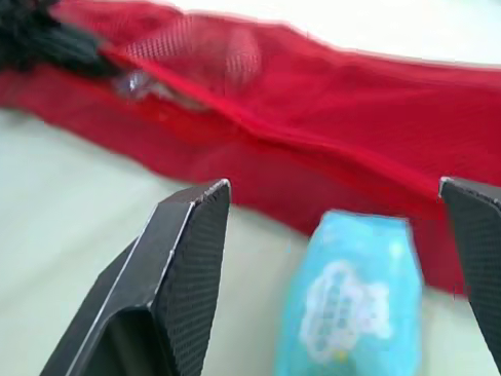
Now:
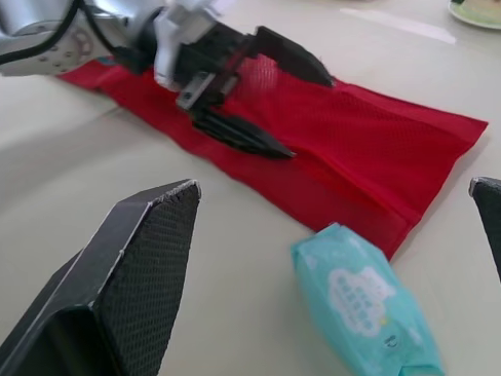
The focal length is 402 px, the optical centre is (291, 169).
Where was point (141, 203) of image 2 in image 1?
on the gripper
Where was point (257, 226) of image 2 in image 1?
hidden
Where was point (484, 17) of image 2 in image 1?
out of view
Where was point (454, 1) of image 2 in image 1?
out of view
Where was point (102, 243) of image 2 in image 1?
on the gripper
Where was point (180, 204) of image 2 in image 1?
on the gripper
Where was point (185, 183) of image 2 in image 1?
on the gripper
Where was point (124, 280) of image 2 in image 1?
on the gripper
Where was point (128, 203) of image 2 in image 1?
on the gripper
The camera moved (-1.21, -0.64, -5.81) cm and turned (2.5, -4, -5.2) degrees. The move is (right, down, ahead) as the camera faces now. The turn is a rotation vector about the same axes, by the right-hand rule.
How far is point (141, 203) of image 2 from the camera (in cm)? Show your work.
Same point in image 1: it moves with the camera, so can't triangulate
Estimated depth ≈ 7.6 cm
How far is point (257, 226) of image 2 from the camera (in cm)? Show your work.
Same point in image 1: hidden, so can't triangulate
Estimated depth ≈ 27.0 cm
